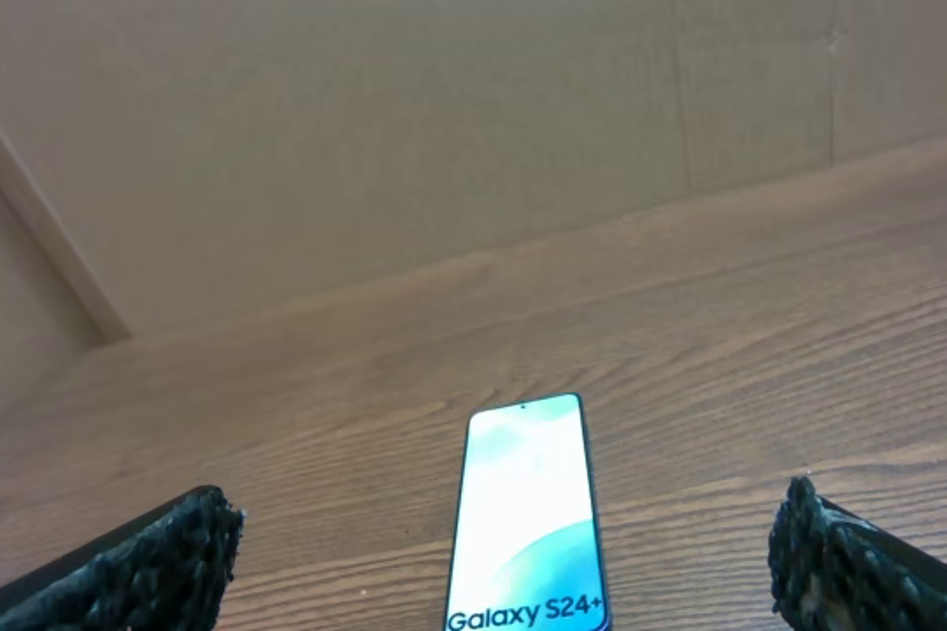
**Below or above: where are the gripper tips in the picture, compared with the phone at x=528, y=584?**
Above

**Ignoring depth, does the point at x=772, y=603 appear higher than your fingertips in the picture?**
No

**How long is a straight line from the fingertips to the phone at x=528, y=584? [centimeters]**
Approx. 19 centimeters

